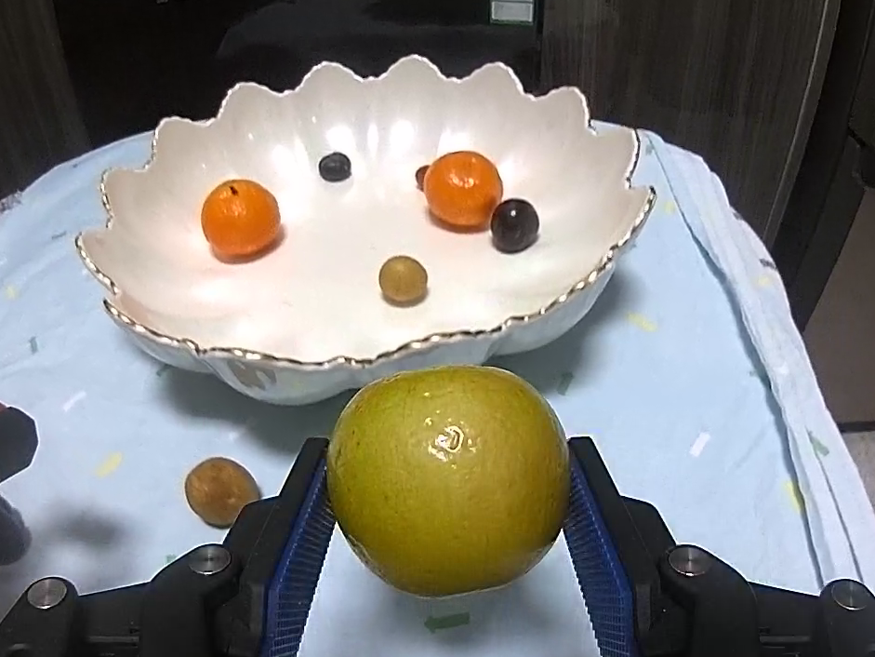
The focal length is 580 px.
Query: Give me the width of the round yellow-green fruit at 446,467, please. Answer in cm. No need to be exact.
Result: 4 cm.
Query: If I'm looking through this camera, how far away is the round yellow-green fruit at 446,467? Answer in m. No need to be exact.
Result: 0.09 m.
